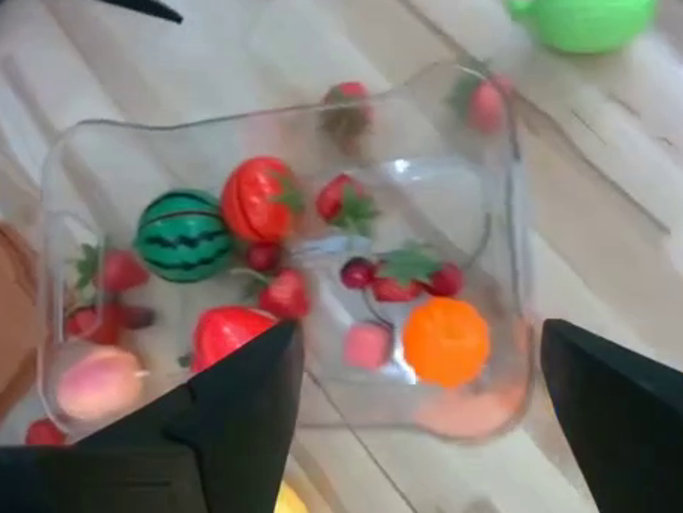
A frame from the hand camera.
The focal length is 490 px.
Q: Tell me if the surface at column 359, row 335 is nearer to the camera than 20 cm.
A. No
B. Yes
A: A
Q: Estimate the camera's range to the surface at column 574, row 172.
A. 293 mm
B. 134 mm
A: A
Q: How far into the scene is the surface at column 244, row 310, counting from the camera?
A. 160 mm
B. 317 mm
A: B
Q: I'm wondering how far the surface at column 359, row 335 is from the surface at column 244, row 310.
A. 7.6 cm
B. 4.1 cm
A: A
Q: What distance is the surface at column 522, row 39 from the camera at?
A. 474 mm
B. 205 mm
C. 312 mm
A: C
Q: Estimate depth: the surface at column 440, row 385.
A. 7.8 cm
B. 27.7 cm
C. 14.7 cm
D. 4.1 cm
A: B
